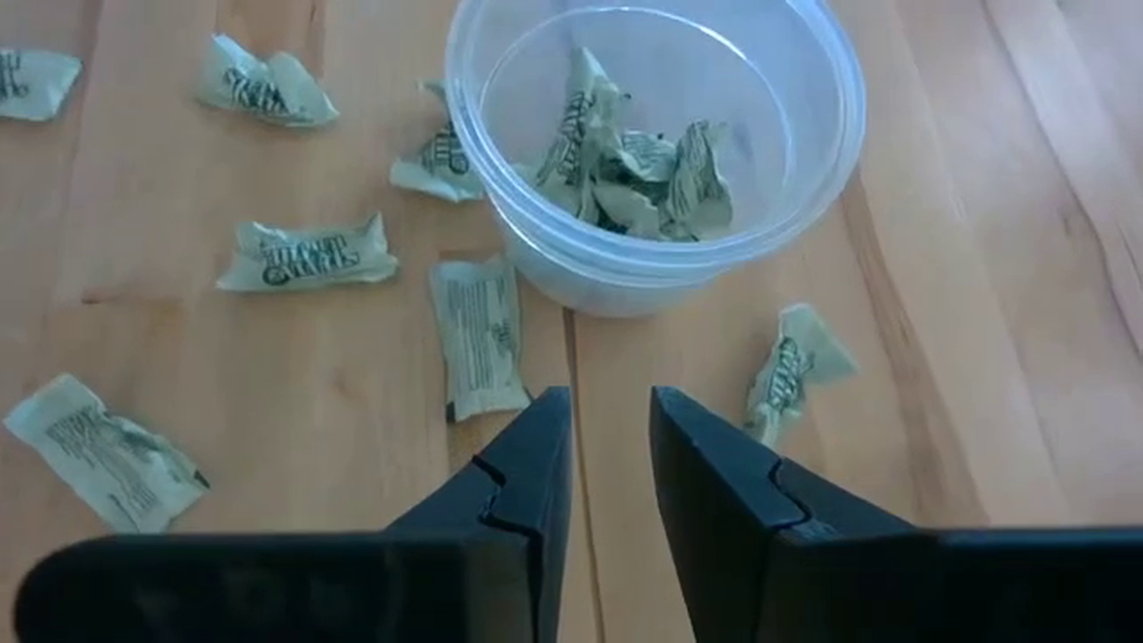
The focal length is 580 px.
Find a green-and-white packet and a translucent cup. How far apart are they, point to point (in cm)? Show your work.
Green-and-white packet: pixel (133, 475), depth ≈ 17.6 cm
Translucent cup: pixel (743, 63), depth ≈ 18.0 cm
Offset across the image ≈ 22.7 cm
Depth offset = 18.0 − 17.6 = 0.4 cm
Distance = √(offset across the image² + depth offset²) = √(22.7² + 0.4²) = 22.7 cm
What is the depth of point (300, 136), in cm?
22.2
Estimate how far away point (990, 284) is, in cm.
23.3
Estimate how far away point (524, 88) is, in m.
0.18
